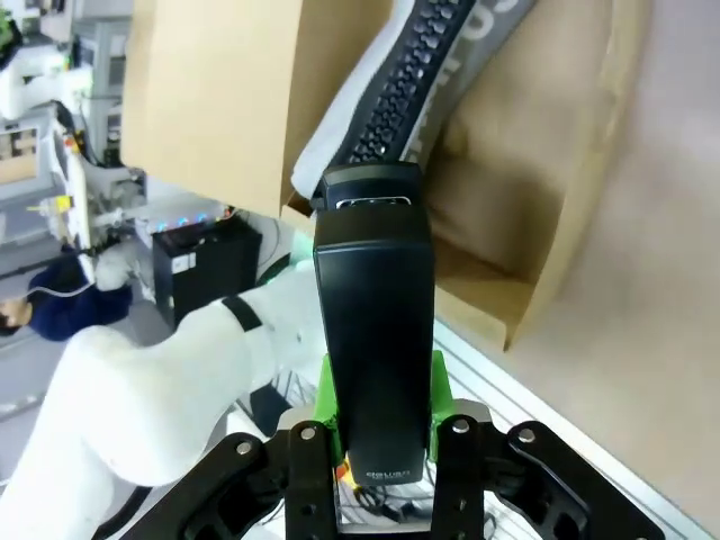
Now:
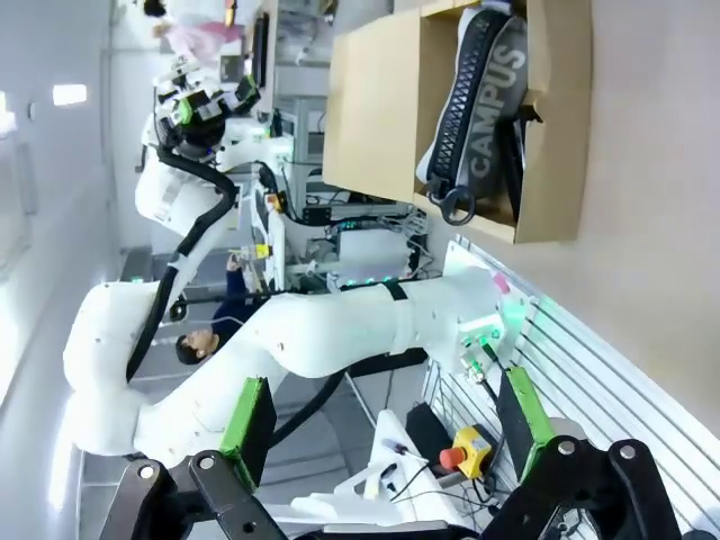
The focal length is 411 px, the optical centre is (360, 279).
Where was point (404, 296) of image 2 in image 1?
[257, 322]
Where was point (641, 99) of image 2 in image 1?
[670, 106]
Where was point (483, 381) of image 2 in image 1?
hidden
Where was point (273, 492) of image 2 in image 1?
hidden
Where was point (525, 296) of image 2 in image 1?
hidden
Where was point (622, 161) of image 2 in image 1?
[622, 189]
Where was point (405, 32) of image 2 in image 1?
out of view
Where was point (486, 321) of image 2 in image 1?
hidden
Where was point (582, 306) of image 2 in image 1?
[525, 369]
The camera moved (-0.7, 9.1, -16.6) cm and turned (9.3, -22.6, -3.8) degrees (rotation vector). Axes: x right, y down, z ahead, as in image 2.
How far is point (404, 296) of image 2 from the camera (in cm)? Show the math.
Match in image 1: (257, 322)
Lens distortion: small
With the camera's turn undone = (257, 322) rotated by (-9.3, 22.6, 3.8) degrees = (416, 389)
Parallax in y = 389 - 296 = 93 px
Pixels from centre = 389 - 279 = 110 px
Depth = (focal length * move down - pixels from centre * move ahead) / parallax = (411 * 9.1 - 110 * (-16.6)) / 93 = (3740.1 - (-1826)) / 93 = 5566.1 / 93 = 59.9 cm
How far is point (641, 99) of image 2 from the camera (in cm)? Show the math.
Match in image 1: (670, 106)
Lens distortion: too large to triangulate
Estimated depth ≈ 26.5 cm
